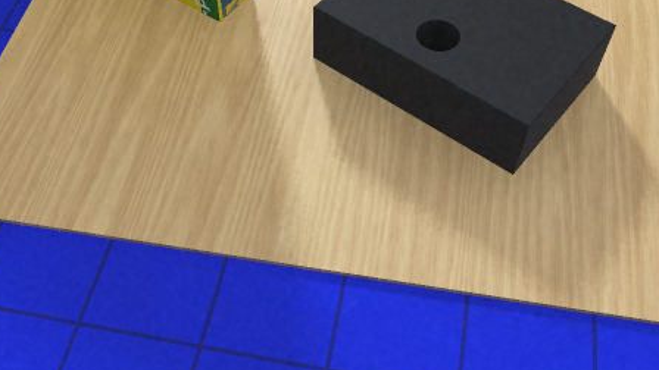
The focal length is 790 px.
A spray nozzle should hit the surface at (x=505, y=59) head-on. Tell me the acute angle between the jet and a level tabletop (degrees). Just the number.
90
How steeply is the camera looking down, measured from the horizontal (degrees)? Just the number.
55
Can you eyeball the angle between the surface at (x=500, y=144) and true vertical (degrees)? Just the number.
0
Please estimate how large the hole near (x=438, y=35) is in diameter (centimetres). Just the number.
2
